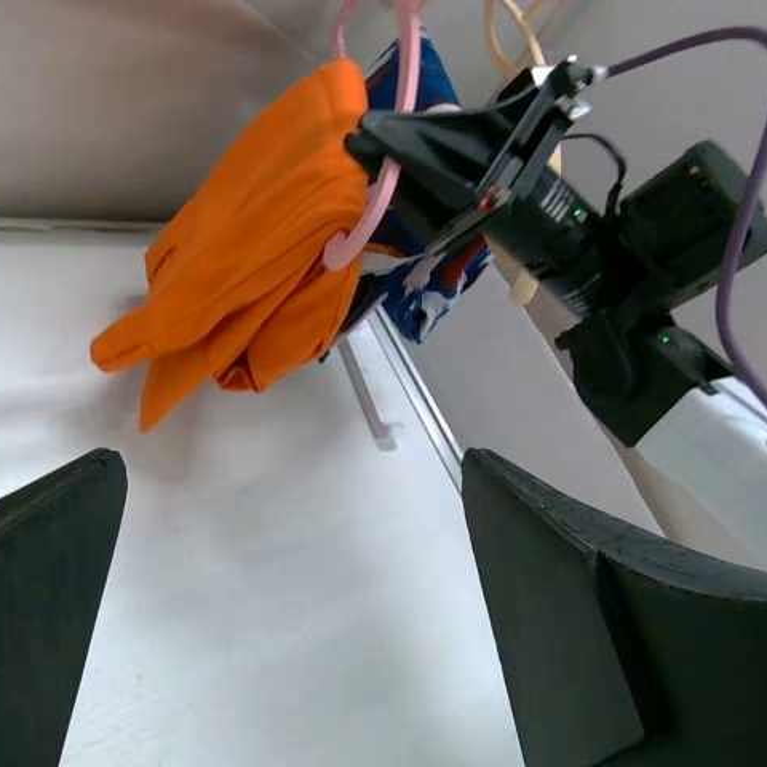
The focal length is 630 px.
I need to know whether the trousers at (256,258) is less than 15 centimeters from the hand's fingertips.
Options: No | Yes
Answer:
No
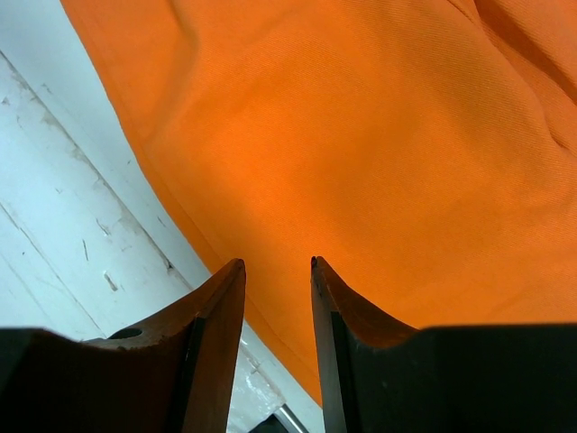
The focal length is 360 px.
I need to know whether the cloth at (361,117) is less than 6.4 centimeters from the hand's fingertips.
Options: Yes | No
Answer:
No
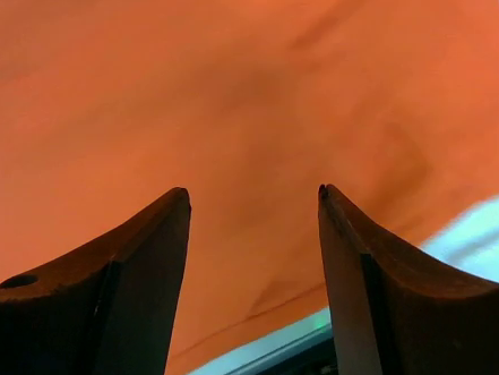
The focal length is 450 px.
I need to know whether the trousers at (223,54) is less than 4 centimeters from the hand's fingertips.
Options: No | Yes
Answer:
No
